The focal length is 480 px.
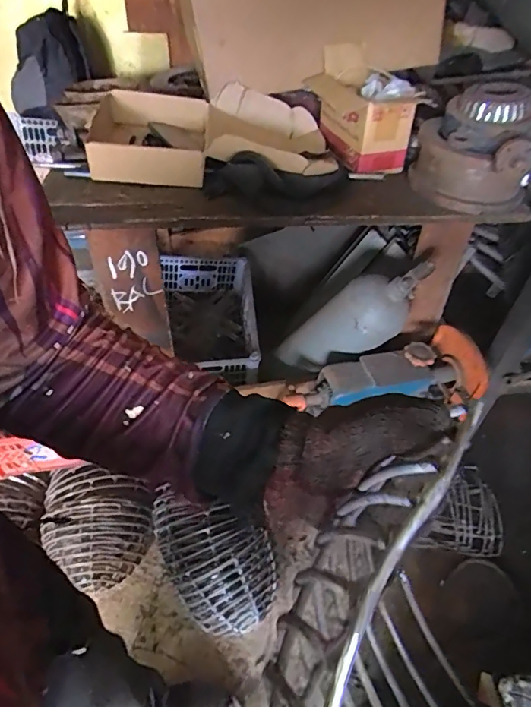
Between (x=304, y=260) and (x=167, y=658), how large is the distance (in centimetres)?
116.8

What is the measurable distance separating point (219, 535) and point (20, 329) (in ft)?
2.969

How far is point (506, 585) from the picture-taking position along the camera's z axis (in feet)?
3.729

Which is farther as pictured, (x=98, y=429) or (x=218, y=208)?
(x=218, y=208)

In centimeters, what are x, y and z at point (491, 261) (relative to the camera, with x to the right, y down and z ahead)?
(64.2, -26.1, 133.8)

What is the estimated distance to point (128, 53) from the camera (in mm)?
1561

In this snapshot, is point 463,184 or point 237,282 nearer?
point 463,184

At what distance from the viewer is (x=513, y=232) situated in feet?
3.811

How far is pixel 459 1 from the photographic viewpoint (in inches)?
54.93

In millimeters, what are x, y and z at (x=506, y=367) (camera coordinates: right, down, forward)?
(553, 32, 1096)

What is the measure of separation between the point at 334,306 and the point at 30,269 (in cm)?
85.0

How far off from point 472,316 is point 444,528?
1.737ft

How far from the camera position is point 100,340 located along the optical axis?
316 mm

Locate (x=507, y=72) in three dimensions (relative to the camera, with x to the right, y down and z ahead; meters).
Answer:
(0.679, -0.787, 1.295)

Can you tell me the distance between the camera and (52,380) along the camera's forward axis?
0.307 m

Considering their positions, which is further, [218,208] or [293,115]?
[293,115]

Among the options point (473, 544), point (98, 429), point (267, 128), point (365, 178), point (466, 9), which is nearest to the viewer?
point (98, 429)

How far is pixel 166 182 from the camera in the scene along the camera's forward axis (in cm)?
87.6

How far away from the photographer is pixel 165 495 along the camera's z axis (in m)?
1.156

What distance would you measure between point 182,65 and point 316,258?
0.751 meters

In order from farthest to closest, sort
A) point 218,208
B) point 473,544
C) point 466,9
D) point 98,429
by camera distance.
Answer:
point 466,9
point 473,544
point 218,208
point 98,429

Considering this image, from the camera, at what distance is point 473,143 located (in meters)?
0.816

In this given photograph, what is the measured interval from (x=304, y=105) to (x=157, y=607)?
1.202 metres
